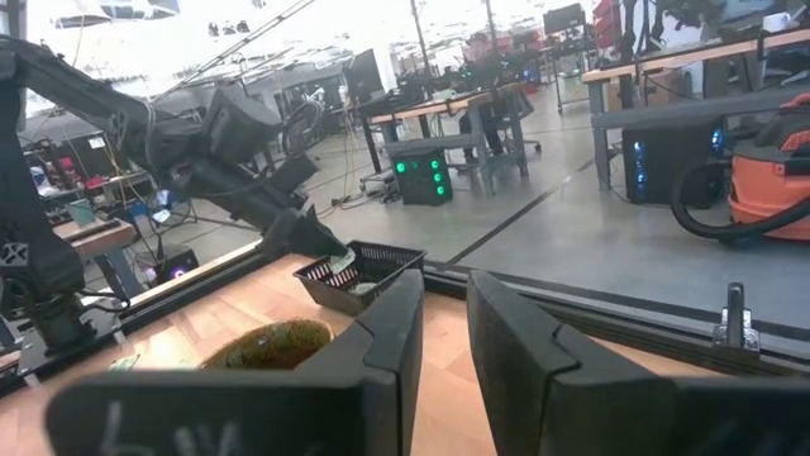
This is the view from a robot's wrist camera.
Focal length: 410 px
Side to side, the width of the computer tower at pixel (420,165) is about 0.51 meters.
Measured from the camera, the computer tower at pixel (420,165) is 3.83 meters away.
